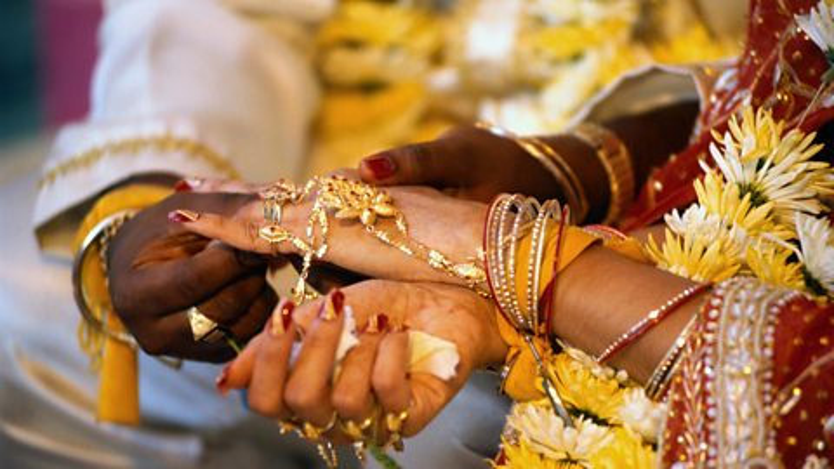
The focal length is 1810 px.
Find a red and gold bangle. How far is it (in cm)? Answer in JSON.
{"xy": [650, 322], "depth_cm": 88.3}
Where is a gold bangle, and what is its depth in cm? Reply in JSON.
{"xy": [79, 263], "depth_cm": 110.2}
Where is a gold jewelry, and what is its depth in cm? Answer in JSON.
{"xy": [362, 212], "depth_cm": 94.3}
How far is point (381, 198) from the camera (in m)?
0.950
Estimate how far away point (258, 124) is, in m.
1.364
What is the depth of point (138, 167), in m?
1.218
